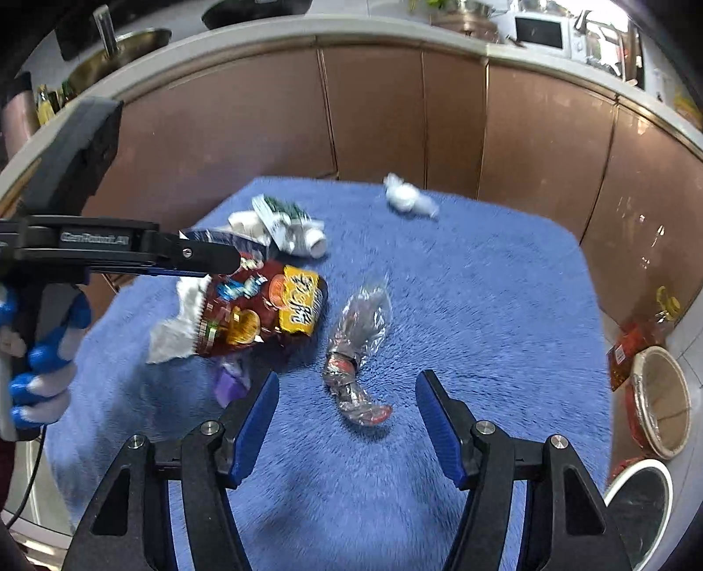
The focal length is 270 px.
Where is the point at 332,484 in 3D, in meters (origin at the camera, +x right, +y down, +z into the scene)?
(-0.009, 0.108, 0.136)

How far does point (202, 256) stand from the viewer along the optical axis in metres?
0.142

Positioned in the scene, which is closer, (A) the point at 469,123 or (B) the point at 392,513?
(B) the point at 392,513

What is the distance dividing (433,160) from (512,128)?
309mm

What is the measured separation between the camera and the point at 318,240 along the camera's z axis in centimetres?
26.6

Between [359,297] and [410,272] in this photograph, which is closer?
[359,297]

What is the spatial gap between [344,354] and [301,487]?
91 millimetres

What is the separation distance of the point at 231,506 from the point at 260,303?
142 mm

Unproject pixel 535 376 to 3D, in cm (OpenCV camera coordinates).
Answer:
(14.0, 5.4, 16.2)

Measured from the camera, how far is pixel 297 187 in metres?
0.420

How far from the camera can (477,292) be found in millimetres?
225

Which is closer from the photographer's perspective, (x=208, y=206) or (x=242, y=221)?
(x=242, y=221)

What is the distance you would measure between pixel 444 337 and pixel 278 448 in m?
0.145

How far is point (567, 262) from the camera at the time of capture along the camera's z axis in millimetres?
236

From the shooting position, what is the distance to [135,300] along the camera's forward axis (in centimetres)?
28.3

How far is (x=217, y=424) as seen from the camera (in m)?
0.070

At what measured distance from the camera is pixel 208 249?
5.74 inches
